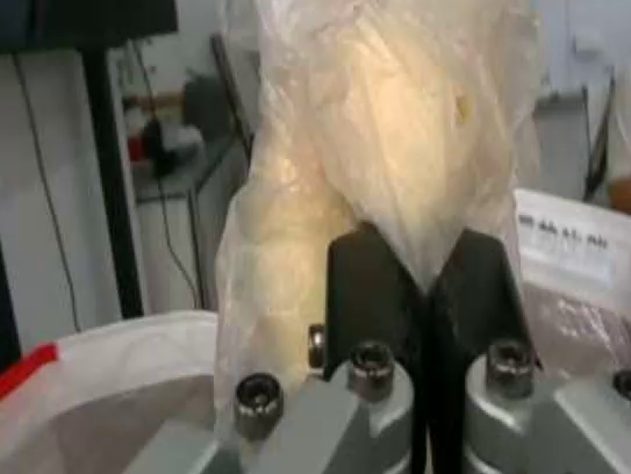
depth at point [26, 184] = 1120 mm
camera range to point [183, 281] = 1891 mm
foreground pick, point [4, 461] vs point [207, 33] = Point [4, 461]
more distant: point [27, 386] or point [65, 71] = Point [65, 71]
distance between point [65, 71] and point [183, 281] = 719 mm
camera-to-point [514, 1] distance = 128 mm
